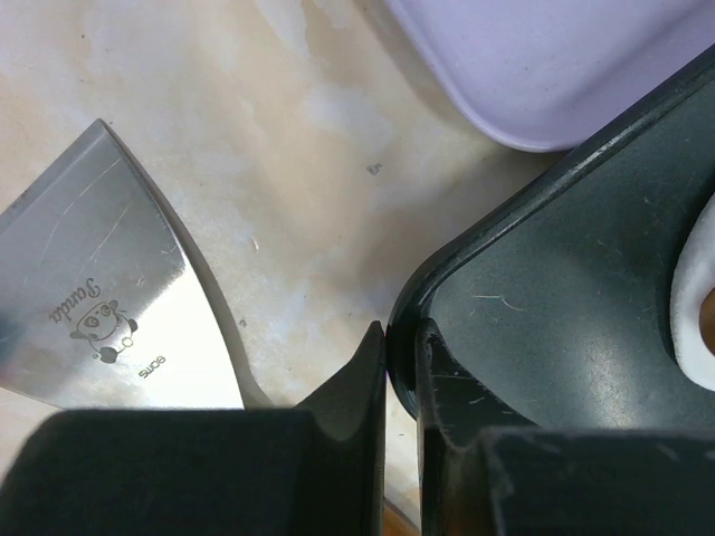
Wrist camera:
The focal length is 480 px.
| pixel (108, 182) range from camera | 13.7 centimetres. |
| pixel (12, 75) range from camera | 12.6 centimetres. |
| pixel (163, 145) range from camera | 13.5 centimetres. |
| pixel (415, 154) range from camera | 13.9 centimetres. |
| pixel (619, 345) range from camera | 17.4 centimetres. |
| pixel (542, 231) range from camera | 15.4 centimetres. |
